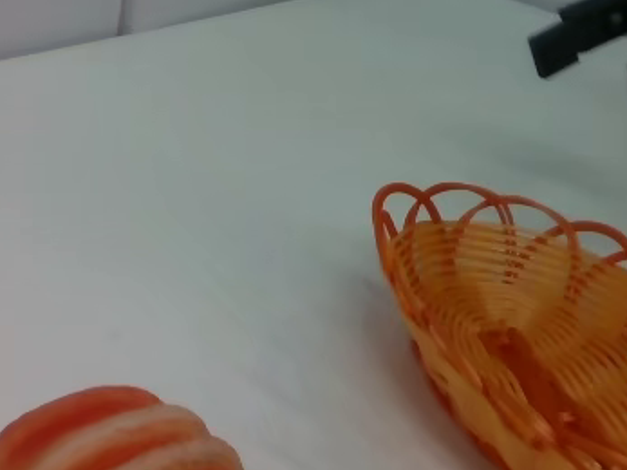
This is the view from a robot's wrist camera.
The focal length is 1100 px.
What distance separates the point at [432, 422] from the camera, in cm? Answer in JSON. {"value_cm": 37.1}
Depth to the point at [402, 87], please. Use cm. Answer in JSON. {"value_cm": 64.8}
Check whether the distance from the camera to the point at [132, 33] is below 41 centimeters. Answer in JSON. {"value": false}
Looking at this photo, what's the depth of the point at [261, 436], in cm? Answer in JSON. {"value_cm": 34.9}
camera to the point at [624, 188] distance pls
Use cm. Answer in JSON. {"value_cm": 57.6}
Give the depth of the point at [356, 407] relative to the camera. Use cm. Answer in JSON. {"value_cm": 37.1}
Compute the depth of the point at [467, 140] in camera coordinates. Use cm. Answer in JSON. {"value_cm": 59.5}
